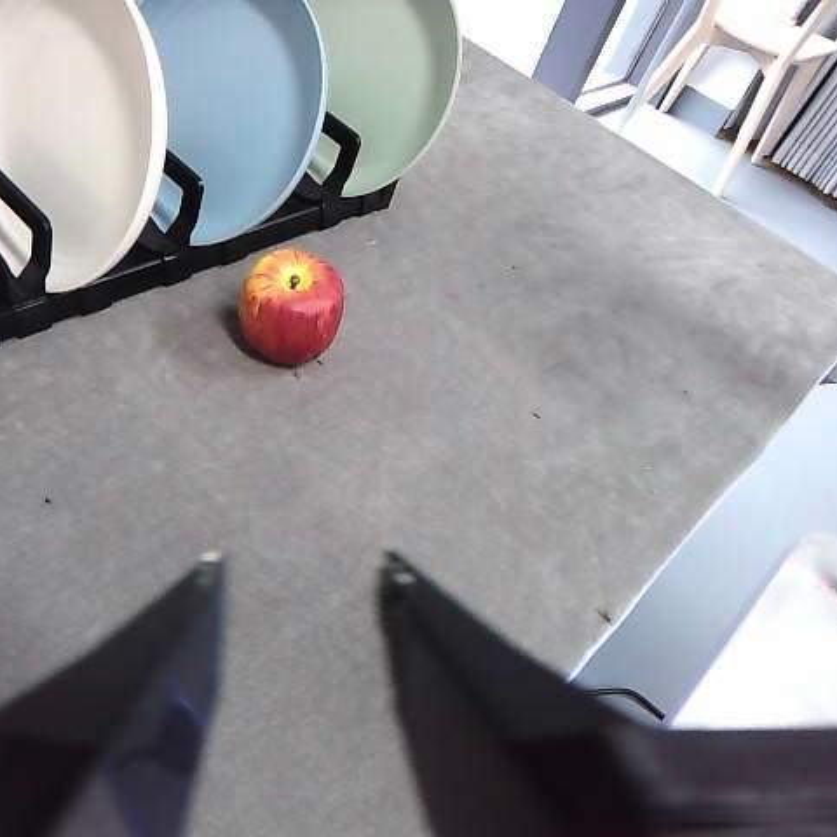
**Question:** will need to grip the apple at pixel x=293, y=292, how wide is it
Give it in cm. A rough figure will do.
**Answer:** Around 7 cm.

